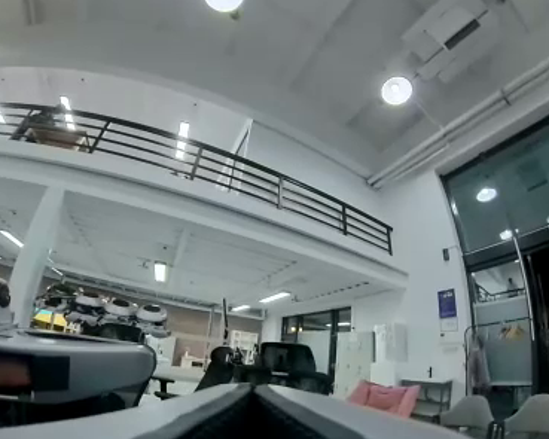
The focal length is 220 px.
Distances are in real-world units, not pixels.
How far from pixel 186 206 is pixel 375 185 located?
14.375 feet

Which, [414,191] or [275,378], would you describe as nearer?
[275,378]

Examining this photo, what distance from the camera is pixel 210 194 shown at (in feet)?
8.786

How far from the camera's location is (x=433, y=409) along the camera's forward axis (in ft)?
7.860

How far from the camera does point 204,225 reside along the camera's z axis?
2568mm

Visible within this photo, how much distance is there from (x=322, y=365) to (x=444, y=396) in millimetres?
3365

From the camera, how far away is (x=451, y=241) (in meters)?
3.539

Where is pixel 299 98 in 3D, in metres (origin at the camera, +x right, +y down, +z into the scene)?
(0.572, -2.654, 4.911)

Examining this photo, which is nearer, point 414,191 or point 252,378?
point 252,378

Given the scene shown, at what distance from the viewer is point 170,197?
2.495 m

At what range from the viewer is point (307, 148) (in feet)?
15.620

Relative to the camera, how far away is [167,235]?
3412mm

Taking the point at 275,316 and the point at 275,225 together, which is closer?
the point at 275,225

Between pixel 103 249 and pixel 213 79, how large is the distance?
12.868 ft

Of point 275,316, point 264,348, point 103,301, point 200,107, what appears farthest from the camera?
point 275,316

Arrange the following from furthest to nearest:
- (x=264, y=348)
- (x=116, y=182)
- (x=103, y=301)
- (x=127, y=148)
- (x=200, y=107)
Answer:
(x=200, y=107) > (x=127, y=148) > (x=116, y=182) > (x=103, y=301) > (x=264, y=348)

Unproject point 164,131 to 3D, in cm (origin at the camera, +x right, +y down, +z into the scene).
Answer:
(-155.8, -134.1, 309.5)

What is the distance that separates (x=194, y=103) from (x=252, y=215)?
4112 millimetres

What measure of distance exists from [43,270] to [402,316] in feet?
17.918

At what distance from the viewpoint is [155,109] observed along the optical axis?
5.300 meters

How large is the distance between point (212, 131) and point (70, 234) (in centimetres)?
422.2

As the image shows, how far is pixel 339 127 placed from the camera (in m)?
5.284

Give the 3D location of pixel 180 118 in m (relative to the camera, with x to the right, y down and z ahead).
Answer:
(-2.358, -2.728, 5.601)
